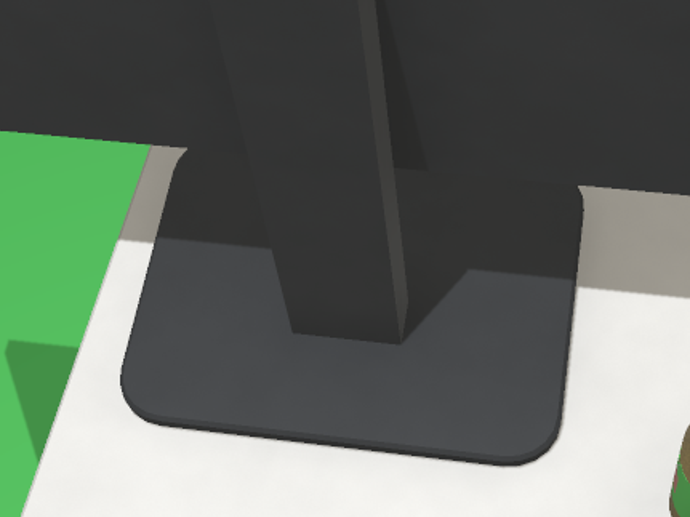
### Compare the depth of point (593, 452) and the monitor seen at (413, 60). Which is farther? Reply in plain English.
Out of point (593, 452) and the monitor seen at (413, 60), the one further from the camera is point (593, 452).

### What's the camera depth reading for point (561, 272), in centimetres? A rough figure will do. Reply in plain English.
In camera coordinates, point (561, 272) has a depth of 80 cm.

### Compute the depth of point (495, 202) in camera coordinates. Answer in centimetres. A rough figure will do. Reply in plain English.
The distance between the lens and point (495, 202) is 83 cm.

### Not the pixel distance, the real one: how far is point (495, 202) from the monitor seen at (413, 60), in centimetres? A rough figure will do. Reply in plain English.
The distance separating point (495, 202) and the monitor seen at (413, 60) is roughly 21 cm.

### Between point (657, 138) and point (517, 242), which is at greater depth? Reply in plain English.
Ranking point (657, 138) and point (517, 242) by depth, the farther comes out as point (517, 242).

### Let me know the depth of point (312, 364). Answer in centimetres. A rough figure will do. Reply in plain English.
Point (312, 364) is at a depth of 79 cm.

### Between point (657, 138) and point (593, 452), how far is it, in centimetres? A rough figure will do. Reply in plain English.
Point (593, 452) and point (657, 138) sit about 18 cm from each other.

